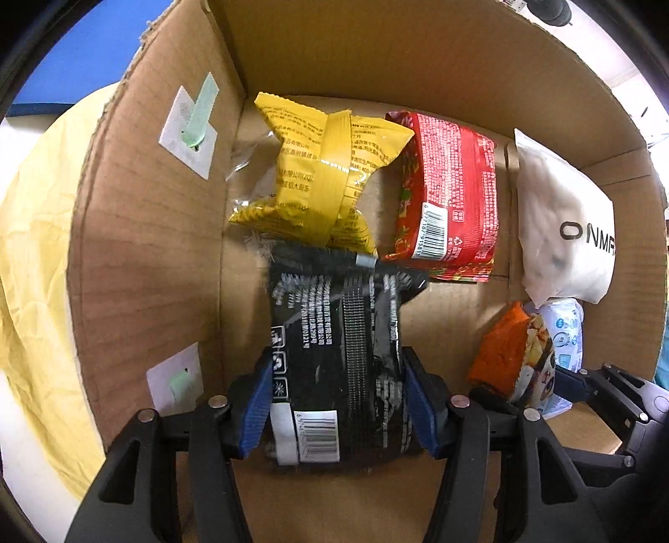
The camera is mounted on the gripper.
I need the actual distance from the cardboard box at (x=142, y=234) to the black snack packet at (x=339, y=355), not the on-screen one. In mm, please.
Answer:
91 mm
Between the cardboard box at (x=142, y=234) and the black snack packet at (x=339, y=355), how much farther out is the latter, in mm?
Answer:
27 mm
Roughly how far is pixel (x=376, y=127) from the yellow packet at (x=322, y=176) in the actual scene, in mm?
Answer:
42 mm
Compared to the yellow packet at (x=322, y=176), how much farther from the lens is pixel (x=517, y=196), in mm?
Answer:
54 mm
How far away from the viewer does pixel (x=164, y=350) sit, in mm?
Answer:
89 mm
Work out which of pixel (x=244, y=449) and pixel (x=376, y=127) is closer to the camera.
Answer:
pixel (x=244, y=449)
Out of pixel (x=167, y=97) and pixel (x=508, y=367), which is closer in?
Answer:
pixel (x=167, y=97)
